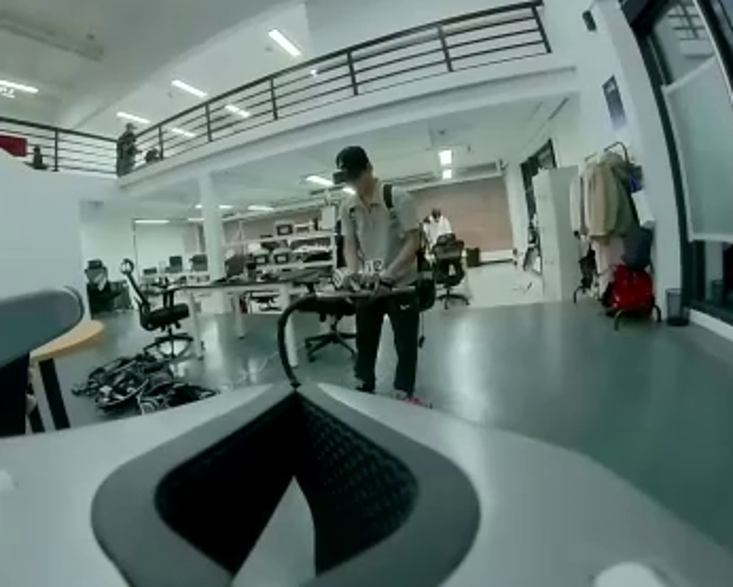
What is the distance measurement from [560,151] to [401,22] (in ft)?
9.156

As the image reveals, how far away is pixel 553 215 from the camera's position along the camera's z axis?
12.173 feet

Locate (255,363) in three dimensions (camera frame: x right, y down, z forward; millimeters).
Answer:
(-971, 651, 2762)

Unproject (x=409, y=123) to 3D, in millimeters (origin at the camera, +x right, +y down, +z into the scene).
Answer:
(581, -1994, 3502)

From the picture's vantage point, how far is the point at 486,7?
2.950m

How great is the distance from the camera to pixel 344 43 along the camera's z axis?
11.500 ft

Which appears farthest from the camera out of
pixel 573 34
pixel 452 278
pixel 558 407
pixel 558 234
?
pixel 452 278

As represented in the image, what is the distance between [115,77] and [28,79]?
8.153ft

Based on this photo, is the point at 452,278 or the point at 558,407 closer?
the point at 558,407

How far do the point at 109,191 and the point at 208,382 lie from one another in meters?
5.097

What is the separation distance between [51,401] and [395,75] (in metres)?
4.432

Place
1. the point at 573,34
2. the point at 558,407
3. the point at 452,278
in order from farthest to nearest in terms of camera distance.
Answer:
the point at 452,278, the point at 573,34, the point at 558,407

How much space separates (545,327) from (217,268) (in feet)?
13.937

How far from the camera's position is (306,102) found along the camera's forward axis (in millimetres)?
3821

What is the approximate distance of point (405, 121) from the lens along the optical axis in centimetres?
340.5

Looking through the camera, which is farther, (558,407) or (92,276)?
(92,276)

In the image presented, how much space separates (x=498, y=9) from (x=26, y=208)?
6229 millimetres

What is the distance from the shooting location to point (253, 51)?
519.3 centimetres

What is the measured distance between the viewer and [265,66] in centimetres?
582.1

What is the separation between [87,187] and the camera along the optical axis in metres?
4.299

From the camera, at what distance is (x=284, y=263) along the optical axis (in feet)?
14.348

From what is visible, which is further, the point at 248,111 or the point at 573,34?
the point at 248,111

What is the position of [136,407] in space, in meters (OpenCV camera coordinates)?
(-1.471, 0.833, 1.781)
